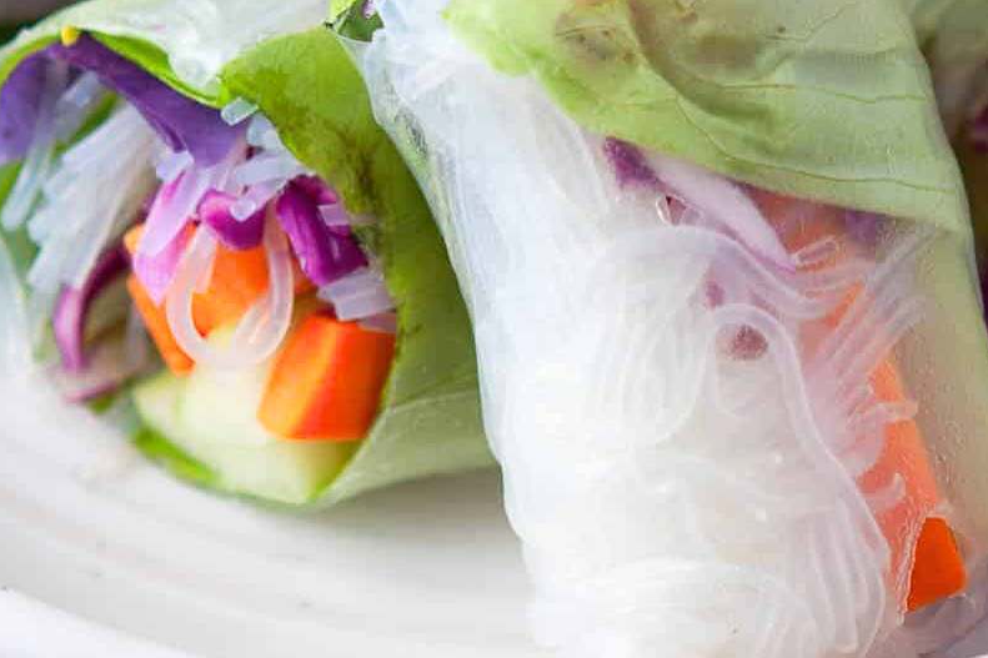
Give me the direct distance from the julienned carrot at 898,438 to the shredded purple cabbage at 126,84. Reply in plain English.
approx 6.9 cm
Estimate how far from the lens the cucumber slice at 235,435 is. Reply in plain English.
Approximately 26.8 cm.
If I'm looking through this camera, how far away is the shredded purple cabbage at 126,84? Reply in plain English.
Roughly 26.4 cm.
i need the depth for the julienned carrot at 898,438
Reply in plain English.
Roughly 24.0 cm.
